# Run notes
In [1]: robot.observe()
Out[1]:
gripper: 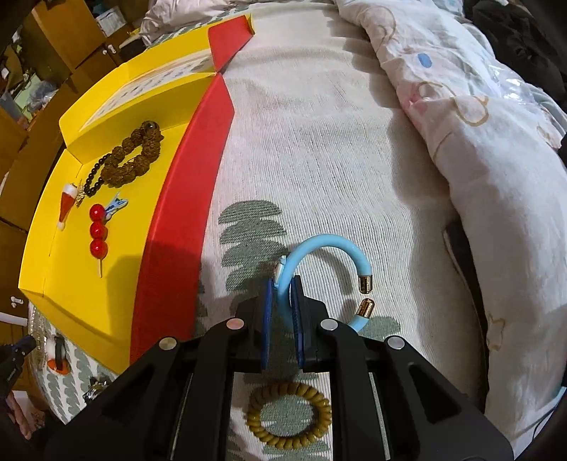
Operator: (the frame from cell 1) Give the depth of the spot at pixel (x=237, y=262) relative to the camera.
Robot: 0.149m
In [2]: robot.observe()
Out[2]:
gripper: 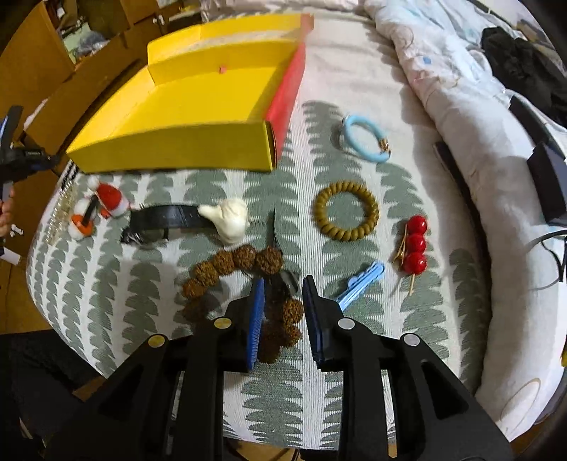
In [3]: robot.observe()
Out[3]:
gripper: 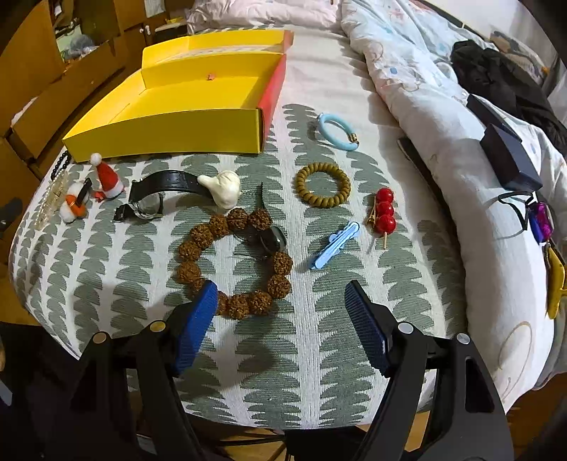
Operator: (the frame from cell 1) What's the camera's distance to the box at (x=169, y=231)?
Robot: 0.116m
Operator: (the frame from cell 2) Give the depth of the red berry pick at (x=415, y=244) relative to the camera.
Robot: 0.154m
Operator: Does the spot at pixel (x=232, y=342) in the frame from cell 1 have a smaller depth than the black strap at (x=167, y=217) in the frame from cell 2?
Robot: yes
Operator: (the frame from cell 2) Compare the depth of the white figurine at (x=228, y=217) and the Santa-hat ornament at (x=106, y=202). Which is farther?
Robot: the Santa-hat ornament
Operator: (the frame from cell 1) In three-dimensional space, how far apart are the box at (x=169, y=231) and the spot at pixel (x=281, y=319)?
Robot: 0.087m
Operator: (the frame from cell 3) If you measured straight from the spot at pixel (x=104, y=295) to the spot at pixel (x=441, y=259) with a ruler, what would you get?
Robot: 0.359m
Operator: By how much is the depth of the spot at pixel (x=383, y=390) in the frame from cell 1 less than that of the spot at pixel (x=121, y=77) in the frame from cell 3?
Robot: 0.770m
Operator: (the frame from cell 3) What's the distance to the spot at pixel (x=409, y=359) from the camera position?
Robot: 0.055m
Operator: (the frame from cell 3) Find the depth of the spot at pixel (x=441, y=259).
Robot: 0.193m
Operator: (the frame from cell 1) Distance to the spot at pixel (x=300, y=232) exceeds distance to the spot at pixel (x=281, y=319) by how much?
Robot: 0.022m
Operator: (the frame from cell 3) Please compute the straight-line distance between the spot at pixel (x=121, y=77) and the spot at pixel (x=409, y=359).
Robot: 1.589m
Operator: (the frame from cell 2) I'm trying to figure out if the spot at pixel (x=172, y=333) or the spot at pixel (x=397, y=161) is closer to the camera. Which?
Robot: the spot at pixel (x=172, y=333)
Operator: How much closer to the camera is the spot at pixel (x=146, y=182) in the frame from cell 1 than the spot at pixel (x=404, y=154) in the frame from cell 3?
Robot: 0.083m
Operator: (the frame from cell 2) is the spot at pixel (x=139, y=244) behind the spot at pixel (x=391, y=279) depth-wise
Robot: yes
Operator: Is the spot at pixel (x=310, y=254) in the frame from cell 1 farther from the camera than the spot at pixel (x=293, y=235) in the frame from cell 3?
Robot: no
